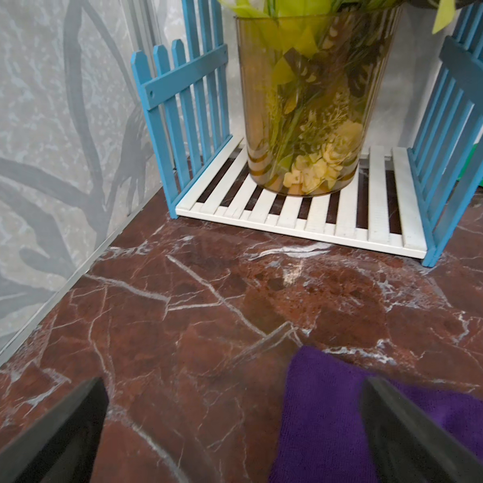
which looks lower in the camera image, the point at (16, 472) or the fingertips the point at (16, 472)
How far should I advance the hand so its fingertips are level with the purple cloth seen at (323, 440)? about 3.3 cm
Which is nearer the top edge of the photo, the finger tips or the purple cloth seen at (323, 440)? the finger tips
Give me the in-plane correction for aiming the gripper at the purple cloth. right by 5.5 cm, down by 8.7 cm
